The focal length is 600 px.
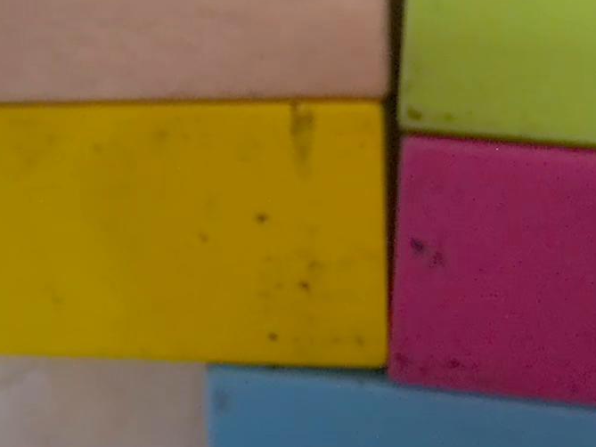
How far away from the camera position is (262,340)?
0.075m

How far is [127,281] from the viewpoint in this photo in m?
0.078

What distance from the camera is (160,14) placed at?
7.0 centimetres

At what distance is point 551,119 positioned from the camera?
6.1cm

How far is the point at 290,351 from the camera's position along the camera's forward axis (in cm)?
7.5

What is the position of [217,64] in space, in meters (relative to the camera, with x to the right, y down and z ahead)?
(-0.008, -0.016, 0.069)

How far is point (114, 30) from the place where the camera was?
0.235ft

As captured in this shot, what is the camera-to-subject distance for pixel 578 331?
6.4cm

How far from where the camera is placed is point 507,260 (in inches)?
2.56

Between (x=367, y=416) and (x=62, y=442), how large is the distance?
0.057 m

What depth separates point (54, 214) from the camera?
0.258ft

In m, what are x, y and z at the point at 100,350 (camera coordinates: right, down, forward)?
(-0.024, 0.015, 0.081)

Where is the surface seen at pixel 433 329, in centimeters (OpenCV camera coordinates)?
(1.6, 1.2, 6.9)

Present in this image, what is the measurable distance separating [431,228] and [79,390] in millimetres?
65

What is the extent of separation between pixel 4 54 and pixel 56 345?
33 mm
